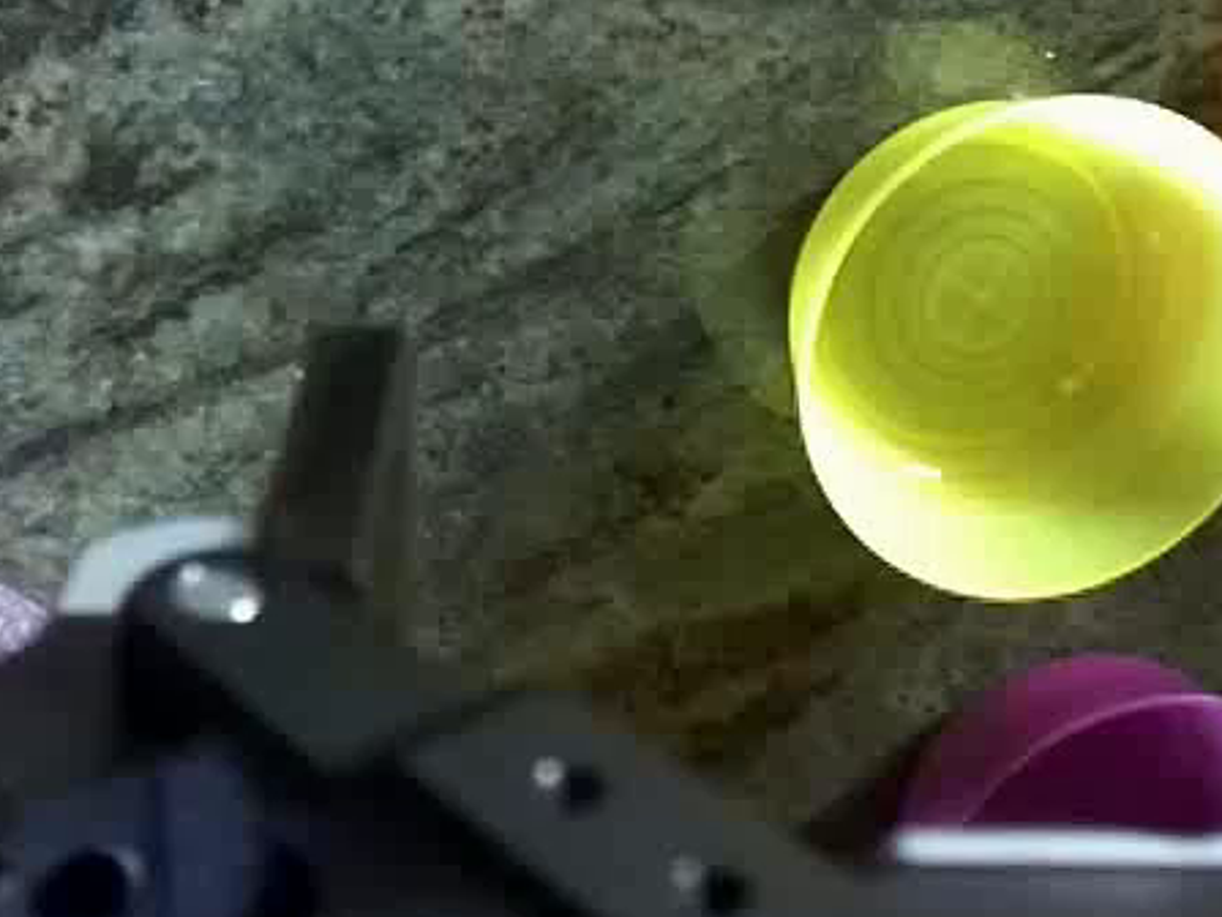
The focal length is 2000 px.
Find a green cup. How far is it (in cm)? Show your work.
Location: (1051, 266)
Edge pixels: (1027, 102), (1065, 594)
Size in pixels = √((1065 - 1027)² + (594 - 102)²) = 493 px
True size ≈ 11.7 cm
Depth = focal length · true size / size in pixels = 2000 · 11.7 / 493 = 47.5 cm
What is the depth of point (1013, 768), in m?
0.480
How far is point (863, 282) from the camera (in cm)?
48.5
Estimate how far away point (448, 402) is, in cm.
47.6
